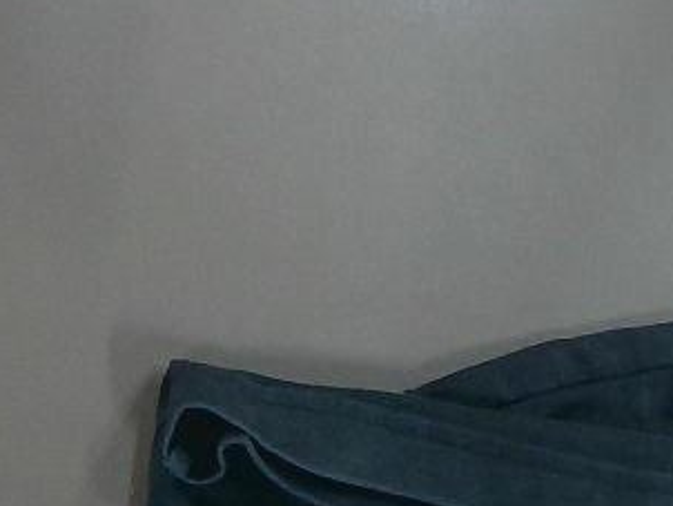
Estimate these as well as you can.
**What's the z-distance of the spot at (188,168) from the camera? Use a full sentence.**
The spot at (188,168) appears at a camera distance of 11.3 inches.

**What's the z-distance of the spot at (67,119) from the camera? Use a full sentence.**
The spot at (67,119) appears at a camera distance of 10.9 inches.

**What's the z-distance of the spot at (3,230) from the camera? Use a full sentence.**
The spot at (3,230) appears at a camera distance of 10.6 inches.

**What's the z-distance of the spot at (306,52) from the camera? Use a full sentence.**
The spot at (306,52) appears at a camera distance of 12.0 inches.

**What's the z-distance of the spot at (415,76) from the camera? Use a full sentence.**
The spot at (415,76) appears at a camera distance of 12.5 inches.

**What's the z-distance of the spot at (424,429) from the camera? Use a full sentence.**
The spot at (424,429) appears at a camera distance of 11.5 inches.

